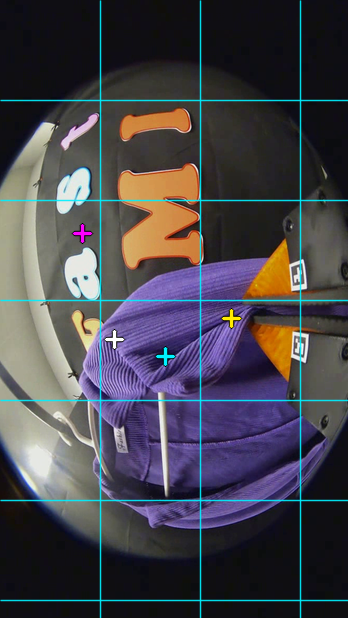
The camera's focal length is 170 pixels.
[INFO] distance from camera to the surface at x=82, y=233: 57.5 centimeters.
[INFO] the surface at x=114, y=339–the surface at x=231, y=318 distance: 11.3 centimeters.
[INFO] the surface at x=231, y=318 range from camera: 12.9 centimeters.
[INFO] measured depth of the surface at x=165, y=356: 13.7 centimeters.
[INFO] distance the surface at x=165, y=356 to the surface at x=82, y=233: 72.5 centimeters.
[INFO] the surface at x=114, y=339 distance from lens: 13.9 centimeters.
